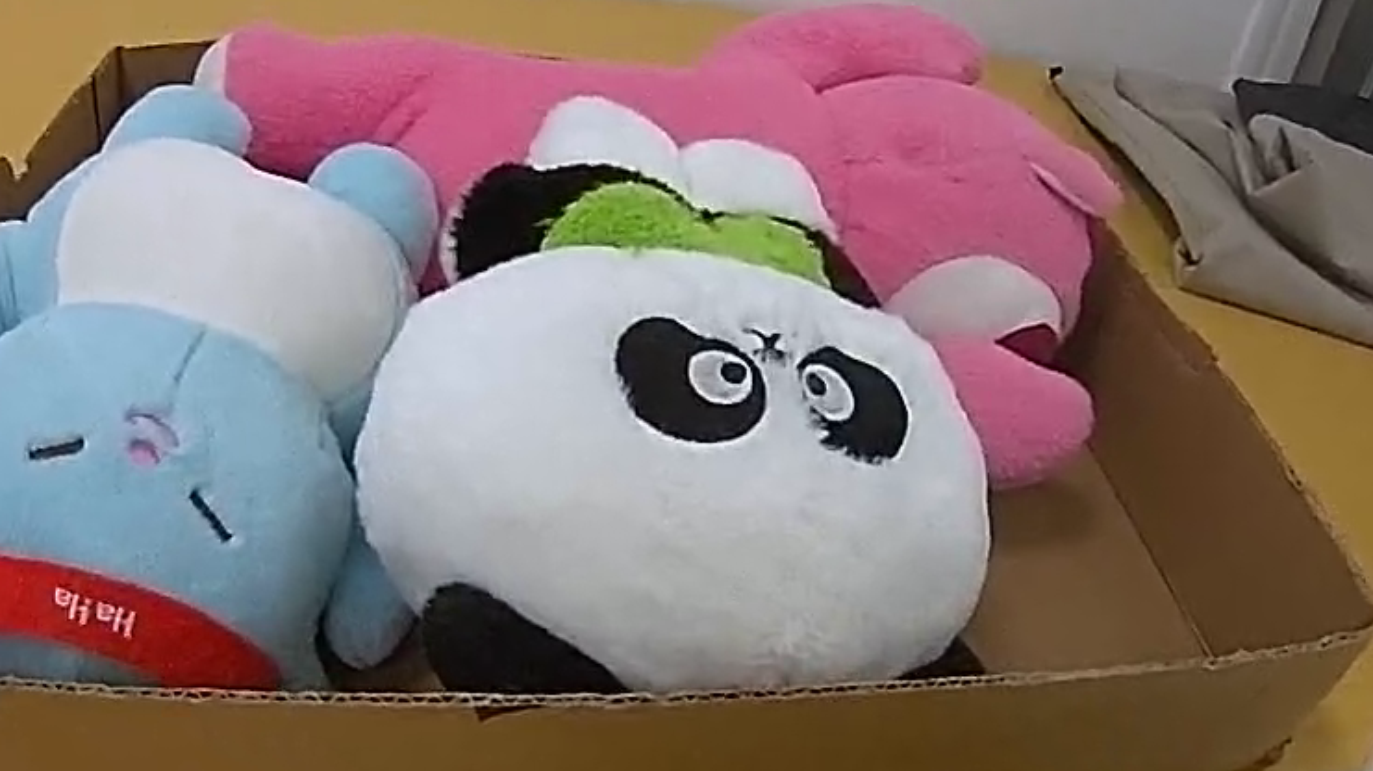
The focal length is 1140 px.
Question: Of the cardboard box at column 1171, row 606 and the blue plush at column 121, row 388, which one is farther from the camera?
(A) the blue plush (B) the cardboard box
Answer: (B) the cardboard box

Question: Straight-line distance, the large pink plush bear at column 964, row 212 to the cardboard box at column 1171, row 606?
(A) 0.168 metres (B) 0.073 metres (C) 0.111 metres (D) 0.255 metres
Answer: (A) 0.168 metres

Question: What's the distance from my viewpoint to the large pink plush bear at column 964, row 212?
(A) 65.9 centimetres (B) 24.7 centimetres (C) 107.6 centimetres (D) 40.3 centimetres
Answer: (D) 40.3 centimetres

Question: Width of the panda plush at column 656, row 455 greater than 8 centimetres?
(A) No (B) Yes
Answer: (B) Yes

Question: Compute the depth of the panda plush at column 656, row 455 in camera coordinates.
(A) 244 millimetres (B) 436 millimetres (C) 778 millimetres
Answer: (A) 244 millimetres

